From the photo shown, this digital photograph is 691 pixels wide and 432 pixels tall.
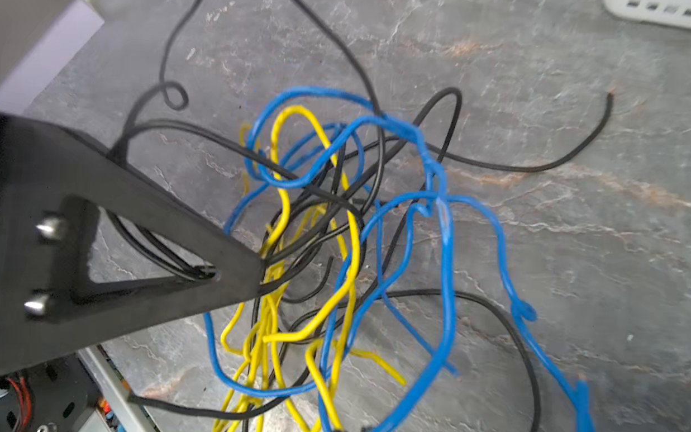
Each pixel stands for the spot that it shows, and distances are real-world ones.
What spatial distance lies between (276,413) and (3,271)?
171mm

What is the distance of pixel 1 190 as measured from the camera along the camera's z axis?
10.0 centimetres

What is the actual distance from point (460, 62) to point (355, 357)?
0.219 metres

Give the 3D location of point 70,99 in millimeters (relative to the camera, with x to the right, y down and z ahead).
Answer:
(-308, -121, 434)

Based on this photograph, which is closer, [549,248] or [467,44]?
[549,248]

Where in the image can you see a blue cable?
[445,261]

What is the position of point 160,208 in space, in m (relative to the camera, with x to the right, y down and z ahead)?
(-0.059, -0.002, 0.121)

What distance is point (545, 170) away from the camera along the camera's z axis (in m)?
0.241

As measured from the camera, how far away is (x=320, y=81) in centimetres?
33.0

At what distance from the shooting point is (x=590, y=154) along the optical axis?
237 millimetres

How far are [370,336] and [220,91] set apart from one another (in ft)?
0.853

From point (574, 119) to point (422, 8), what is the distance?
15.8 cm

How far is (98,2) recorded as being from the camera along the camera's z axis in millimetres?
119

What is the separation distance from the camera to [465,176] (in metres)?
0.256

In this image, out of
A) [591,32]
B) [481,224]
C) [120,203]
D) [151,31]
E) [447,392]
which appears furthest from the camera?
[151,31]

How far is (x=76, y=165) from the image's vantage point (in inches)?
4.22

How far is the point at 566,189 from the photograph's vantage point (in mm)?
232

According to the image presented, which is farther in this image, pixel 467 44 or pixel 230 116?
pixel 230 116
